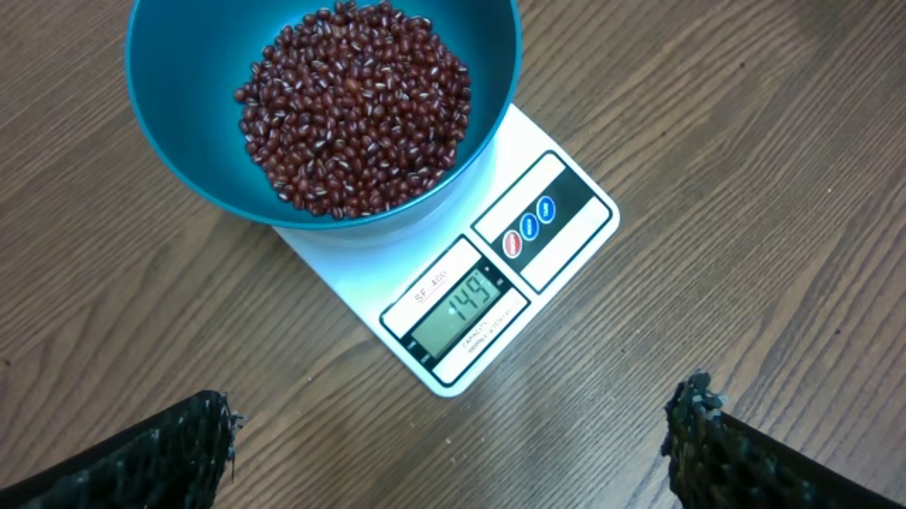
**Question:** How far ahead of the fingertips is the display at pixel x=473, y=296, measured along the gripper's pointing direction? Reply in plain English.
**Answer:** For the fingertips to be even with the display at pixel x=473, y=296, the arm must advance 15.3 centimetres.

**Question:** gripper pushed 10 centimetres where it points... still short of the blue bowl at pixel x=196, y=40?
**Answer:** Yes.

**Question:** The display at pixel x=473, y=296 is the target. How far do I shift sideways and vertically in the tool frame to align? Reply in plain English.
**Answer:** To line the gripper up with the display at pixel x=473, y=296 in its own frame, it should move 1.1 centimetres right and 6.3 centimetres down.

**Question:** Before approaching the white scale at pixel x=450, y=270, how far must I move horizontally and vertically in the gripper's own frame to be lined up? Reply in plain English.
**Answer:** The in-plane displacement from the gripper axis to the white scale at pixel x=450, y=270 amounts to 0.2 centimetres left and 4.9 centimetres down.

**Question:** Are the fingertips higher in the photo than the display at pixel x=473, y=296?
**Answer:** No.

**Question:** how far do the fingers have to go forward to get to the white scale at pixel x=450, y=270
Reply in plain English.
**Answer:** The approach-axis offset between the TCP and the white scale at pixel x=450, y=270 is 15.8 centimetres.

